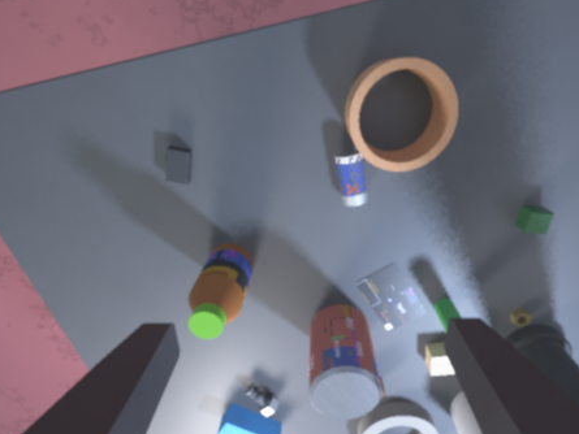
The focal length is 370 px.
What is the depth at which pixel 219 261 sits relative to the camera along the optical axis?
1.248 ft

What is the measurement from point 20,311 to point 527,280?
63.89 inches

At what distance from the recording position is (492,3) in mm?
317

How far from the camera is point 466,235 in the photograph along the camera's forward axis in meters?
0.396

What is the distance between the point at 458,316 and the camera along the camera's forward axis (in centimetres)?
39.6

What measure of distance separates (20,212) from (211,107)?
24.2cm

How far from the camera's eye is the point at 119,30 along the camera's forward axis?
1.036 m

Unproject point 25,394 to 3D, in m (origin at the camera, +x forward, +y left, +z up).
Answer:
(1.569, 1.080, -0.743)

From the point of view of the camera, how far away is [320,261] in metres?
0.421

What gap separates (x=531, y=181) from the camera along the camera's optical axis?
1.210 ft

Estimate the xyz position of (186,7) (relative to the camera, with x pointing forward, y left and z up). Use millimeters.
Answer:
(1004, 252, 526)

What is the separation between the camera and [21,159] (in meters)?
0.399
